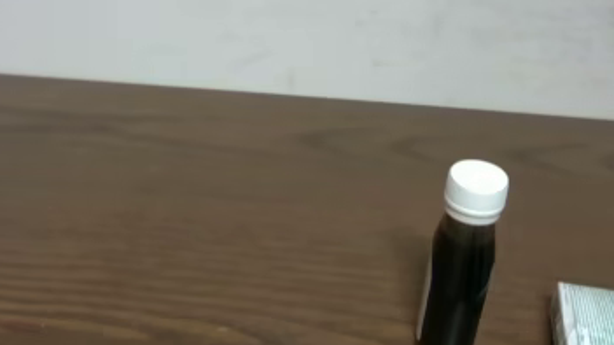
In a horizontally flipped print of this photo, which half, left or right, should you tell a friend to check for the white cap located at x=478, y=177? Left.
Suppose the image is mirrored top-to-bottom; is the white cap located at x=478, y=177 then positioned lower in it than the bottle located at x=462, y=256? Yes.
Pushing it toward the image centre, which direction does the white cap located at x=478, y=177 go: left or right? Left.
